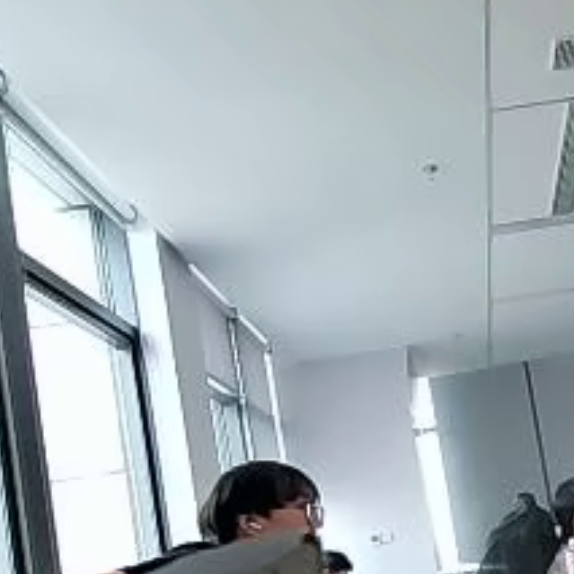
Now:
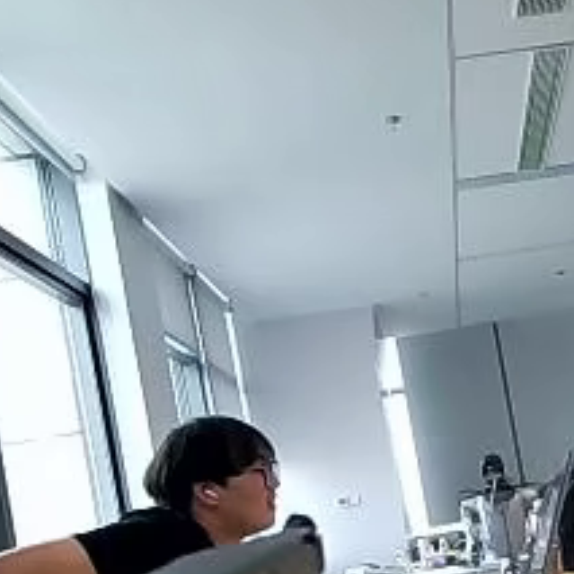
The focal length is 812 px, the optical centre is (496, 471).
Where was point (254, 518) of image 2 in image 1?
hidden
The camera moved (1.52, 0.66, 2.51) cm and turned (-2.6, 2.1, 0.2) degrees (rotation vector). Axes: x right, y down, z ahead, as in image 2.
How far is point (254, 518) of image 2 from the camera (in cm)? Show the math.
Same point in image 1: hidden, so can't triangulate
Depth ≈ 153.2 cm
